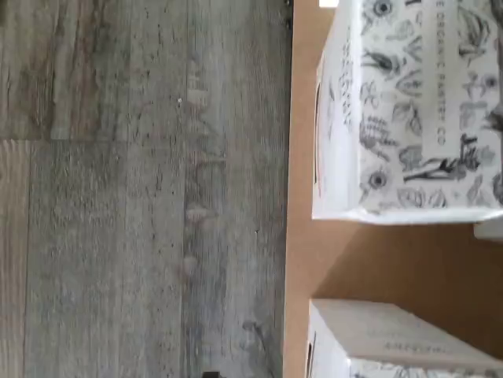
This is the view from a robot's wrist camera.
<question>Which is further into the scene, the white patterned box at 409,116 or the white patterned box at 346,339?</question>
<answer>That would be the white patterned box at 346,339.</answer>
